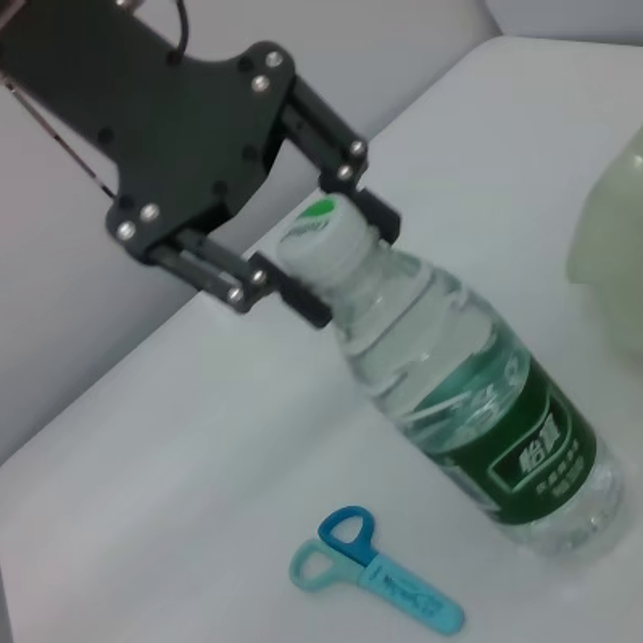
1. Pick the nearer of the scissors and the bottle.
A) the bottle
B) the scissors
A
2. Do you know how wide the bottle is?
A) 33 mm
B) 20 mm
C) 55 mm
C
